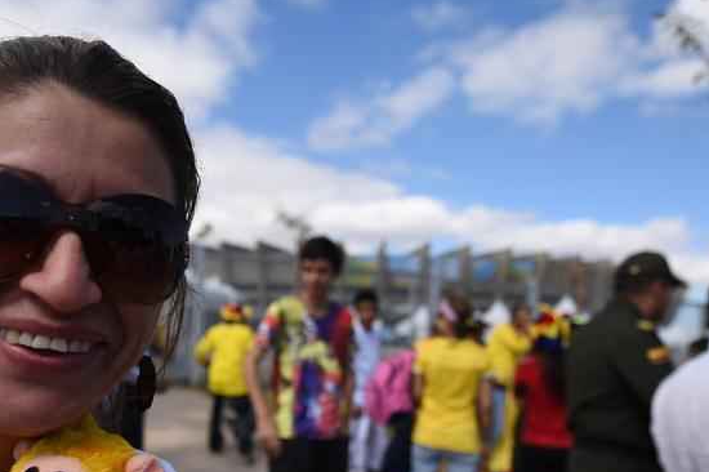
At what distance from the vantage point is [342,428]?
14.0 feet

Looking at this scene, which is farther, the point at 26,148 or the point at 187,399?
the point at 187,399

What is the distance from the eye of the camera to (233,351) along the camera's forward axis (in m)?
8.25

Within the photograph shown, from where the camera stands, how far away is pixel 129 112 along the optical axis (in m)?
1.13

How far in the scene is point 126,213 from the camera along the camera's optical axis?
1.06 m

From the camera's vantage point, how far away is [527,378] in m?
5.30

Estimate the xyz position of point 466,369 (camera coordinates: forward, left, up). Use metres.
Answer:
(5.17, -0.78, -0.96)

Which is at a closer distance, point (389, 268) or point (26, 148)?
point (26, 148)

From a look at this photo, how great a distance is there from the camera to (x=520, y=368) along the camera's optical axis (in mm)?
5383

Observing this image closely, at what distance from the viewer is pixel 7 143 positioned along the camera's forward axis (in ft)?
3.39

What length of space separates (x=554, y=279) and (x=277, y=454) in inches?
459

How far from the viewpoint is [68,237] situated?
1.01 metres

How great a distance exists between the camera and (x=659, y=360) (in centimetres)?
368

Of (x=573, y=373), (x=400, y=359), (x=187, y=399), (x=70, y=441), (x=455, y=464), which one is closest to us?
(x=70, y=441)

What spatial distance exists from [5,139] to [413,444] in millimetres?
4643

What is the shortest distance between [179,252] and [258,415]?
312cm

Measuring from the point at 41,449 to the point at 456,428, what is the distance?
4376 millimetres

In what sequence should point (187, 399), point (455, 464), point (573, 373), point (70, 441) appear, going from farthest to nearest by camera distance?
1. point (187, 399)
2. point (455, 464)
3. point (573, 373)
4. point (70, 441)

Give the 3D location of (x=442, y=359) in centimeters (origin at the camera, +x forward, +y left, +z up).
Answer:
(524, -62, -90)

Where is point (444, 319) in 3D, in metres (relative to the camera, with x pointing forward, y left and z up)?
(5.48, -0.65, -0.64)

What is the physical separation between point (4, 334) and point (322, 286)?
3441mm

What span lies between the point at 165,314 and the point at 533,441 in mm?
4176

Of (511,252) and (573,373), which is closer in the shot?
(573,373)
